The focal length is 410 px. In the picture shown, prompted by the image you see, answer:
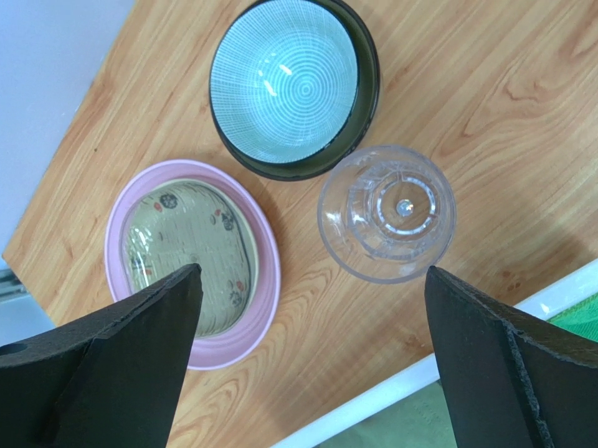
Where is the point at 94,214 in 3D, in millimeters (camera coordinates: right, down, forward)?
(-229, -10, 460)

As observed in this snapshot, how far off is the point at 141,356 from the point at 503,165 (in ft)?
0.913

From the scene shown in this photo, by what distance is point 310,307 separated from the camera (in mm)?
365

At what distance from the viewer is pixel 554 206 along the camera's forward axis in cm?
27.9

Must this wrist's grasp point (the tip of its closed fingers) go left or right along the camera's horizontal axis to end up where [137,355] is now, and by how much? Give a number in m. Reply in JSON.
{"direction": "left", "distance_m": 0.043}

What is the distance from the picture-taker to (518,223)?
289 millimetres

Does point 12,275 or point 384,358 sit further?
point 12,275

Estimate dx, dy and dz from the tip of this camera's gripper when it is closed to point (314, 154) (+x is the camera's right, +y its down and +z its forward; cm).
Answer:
(0.5, -6.7, 12.6)

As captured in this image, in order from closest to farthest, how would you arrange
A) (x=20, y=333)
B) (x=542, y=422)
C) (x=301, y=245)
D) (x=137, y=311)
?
(x=542, y=422) < (x=137, y=311) < (x=301, y=245) < (x=20, y=333)

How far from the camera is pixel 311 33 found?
0.293 m

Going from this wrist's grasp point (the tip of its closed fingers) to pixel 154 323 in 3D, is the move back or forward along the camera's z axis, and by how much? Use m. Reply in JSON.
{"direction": "back", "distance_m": 0.043}

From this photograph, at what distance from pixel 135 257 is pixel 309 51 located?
10.27 inches

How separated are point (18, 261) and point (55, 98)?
8.96 inches

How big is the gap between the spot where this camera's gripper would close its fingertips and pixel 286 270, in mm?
223

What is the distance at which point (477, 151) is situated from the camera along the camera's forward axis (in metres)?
0.296

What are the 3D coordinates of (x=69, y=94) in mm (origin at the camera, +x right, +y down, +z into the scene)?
(-240, -136, 432)

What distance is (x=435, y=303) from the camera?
13.3 cm

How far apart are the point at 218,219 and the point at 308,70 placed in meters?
0.157

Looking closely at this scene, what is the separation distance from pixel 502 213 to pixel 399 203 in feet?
0.249

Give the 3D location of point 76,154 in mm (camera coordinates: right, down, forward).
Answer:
(-249, -78, 461)

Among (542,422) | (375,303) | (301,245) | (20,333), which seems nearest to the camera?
(542,422)

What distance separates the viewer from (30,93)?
1.314 feet

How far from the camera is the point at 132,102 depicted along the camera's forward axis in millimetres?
421

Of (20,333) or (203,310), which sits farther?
(20,333)

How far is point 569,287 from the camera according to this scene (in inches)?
7.45

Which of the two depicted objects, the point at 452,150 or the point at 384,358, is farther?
the point at 384,358

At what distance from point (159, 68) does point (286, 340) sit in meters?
0.293
